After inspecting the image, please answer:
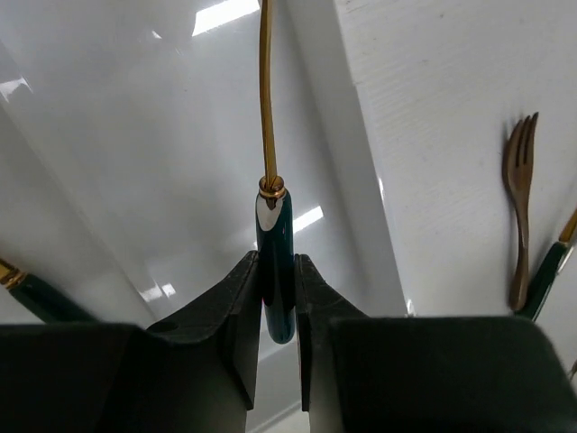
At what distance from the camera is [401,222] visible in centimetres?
21.1

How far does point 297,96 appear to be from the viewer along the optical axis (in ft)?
0.514

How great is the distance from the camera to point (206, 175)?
6.01 inches

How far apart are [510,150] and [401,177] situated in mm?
81

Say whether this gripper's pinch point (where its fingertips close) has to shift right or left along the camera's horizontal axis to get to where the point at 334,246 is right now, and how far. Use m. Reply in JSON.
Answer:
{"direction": "right", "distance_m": 0.030}

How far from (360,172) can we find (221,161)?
2.90 inches

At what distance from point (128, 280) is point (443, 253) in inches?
7.53

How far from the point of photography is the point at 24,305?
0.443ft

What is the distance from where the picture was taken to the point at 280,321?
138 millimetres

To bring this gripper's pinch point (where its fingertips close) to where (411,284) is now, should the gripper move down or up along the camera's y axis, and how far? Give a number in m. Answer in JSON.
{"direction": "down", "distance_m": 0.026}

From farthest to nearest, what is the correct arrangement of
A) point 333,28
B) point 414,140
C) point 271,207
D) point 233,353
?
point 414,140, point 333,28, point 271,207, point 233,353

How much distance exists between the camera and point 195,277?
16.7cm

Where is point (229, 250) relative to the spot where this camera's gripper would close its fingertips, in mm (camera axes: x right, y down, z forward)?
(-24, -2, 20)

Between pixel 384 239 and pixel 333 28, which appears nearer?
pixel 333 28

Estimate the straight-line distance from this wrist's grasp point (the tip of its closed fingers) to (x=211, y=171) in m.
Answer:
0.048

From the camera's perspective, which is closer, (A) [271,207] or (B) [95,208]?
(A) [271,207]

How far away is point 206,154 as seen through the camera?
149 millimetres

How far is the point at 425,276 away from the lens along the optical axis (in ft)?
0.775

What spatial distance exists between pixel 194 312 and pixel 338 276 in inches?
5.05

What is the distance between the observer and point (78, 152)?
0.131 meters

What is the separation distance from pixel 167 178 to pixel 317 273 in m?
0.076

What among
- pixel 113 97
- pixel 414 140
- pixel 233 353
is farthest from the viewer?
pixel 414 140

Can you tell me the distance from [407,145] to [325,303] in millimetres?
132

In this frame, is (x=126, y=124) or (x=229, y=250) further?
(x=229, y=250)

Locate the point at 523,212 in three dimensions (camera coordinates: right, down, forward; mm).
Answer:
(162, -6, 243)

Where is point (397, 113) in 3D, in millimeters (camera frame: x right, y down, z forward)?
(55, -56, 182)

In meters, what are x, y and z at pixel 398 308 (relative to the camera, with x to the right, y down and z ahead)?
(0.072, 0.058, 0.236)
